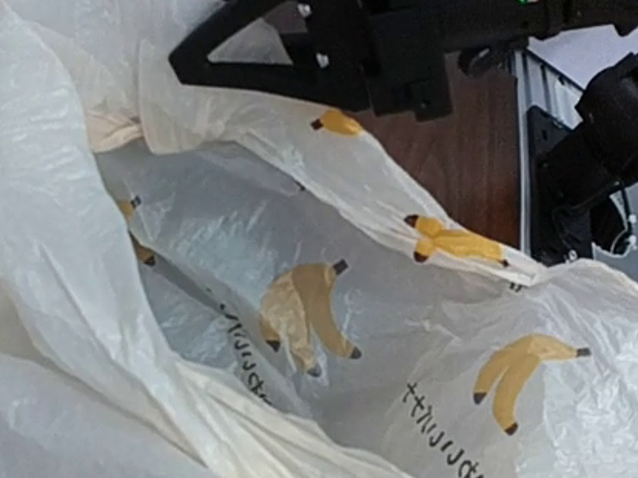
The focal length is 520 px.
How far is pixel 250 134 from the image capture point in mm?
231

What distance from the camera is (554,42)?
1.871ft

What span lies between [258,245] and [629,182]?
317 millimetres

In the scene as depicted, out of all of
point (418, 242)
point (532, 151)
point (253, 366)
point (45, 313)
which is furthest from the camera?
point (532, 151)

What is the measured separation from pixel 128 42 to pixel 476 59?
140 mm

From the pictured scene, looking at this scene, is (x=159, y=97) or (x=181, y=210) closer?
(x=159, y=97)

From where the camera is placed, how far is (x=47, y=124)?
0.124 meters

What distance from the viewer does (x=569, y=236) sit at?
41.9 centimetres

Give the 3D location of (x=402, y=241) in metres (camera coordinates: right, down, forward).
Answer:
(0.038, 0.001, 0.231)

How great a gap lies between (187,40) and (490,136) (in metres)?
0.349

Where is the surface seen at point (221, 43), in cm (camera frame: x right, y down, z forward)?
(-3.6, -7.4, 18.6)

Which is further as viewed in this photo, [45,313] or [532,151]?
[532,151]

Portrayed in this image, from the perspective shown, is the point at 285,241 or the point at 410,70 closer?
the point at 410,70

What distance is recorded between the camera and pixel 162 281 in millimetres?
266

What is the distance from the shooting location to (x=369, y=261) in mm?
249

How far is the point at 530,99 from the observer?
533 mm

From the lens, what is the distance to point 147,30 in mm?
195

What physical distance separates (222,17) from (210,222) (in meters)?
0.120

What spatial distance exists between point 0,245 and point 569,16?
198mm

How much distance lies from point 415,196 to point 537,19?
0.315ft

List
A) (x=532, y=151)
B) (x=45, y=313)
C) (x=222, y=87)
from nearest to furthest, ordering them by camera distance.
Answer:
(x=45, y=313), (x=222, y=87), (x=532, y=151)

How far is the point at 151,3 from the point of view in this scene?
191mm

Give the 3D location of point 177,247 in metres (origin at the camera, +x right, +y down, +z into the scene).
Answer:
(-0.074, 0.004, 0.267)
